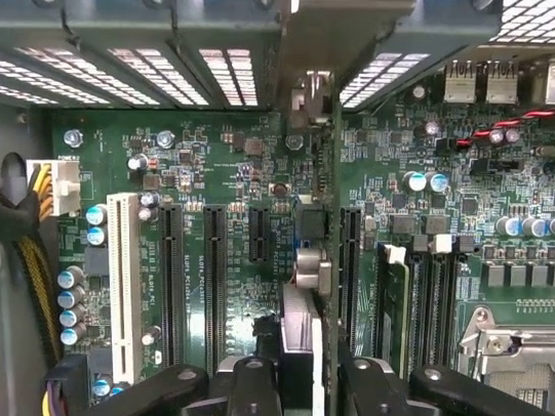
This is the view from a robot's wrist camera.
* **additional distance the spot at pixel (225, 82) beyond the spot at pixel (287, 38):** 4 centimetres
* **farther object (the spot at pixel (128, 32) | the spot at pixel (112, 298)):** the spot at pixel (112, 298)
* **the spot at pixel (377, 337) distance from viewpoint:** 19 centimetres
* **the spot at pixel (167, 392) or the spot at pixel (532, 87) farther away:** the spot at pixel (532, 87)
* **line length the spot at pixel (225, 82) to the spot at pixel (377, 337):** 14 centimetres
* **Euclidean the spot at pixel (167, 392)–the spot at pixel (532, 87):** 18 centimetres
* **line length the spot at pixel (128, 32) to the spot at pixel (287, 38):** 3 centimetres
